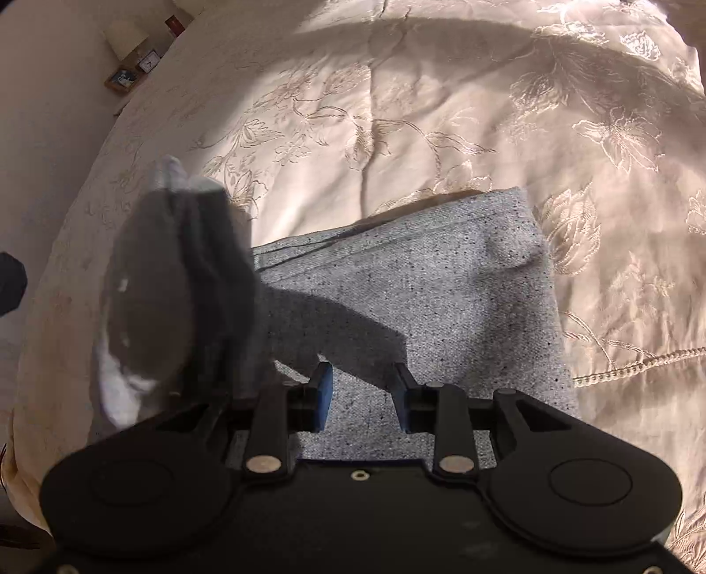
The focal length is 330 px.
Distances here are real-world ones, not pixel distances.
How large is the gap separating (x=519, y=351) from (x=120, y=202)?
57.1 centimetres

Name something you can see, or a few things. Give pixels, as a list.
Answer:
- pants (176, 274)

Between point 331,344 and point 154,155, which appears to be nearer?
point 331,344

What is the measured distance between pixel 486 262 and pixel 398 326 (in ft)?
0.207

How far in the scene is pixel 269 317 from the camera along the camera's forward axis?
0.706ft

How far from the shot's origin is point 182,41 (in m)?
0.881

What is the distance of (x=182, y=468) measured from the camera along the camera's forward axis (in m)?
0.049

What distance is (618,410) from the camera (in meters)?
0.127

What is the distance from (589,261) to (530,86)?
167mm

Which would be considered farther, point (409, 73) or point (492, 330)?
point (409, 73)

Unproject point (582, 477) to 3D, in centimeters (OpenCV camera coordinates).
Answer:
(4.1, 3.5, 4.4)

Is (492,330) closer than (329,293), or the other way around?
(492,330)

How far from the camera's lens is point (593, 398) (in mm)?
136

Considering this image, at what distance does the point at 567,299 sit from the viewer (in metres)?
0.161

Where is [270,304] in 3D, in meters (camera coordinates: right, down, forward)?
(-0.063, 0.009, 0.221)

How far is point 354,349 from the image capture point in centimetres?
19.1

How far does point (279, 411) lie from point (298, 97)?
1.129 feet

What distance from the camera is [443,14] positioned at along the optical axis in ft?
0.983
